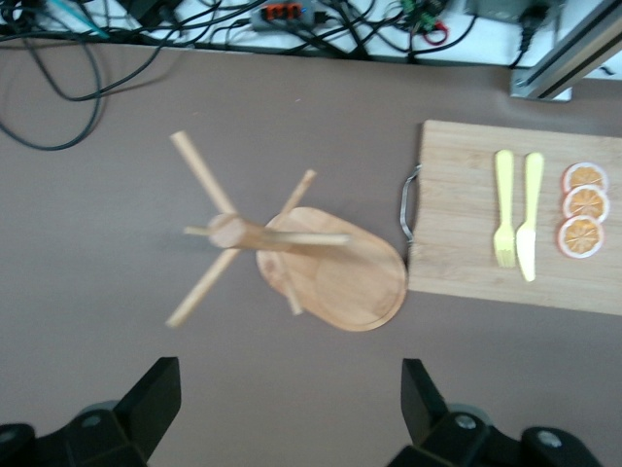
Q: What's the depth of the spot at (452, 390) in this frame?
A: ~20.5 in
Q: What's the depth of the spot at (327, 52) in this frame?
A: ~21.8 in
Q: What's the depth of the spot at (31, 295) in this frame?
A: ~22.3 in
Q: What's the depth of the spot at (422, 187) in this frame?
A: ~20.5 in
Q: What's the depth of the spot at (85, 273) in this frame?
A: ~22.2 in
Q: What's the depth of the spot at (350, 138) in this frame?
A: ~21.5 in
